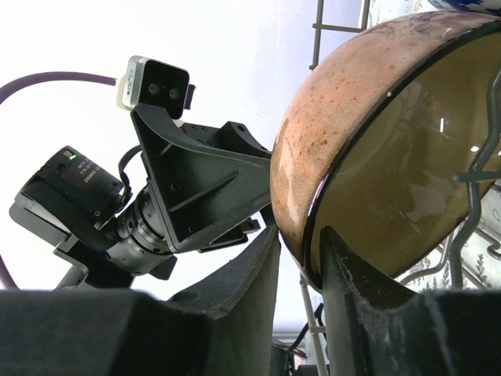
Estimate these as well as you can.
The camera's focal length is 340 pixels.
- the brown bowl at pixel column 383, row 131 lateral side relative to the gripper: Right
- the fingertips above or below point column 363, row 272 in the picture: Above
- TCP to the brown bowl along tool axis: 66 millimetres
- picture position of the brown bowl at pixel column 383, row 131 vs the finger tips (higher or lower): Higher
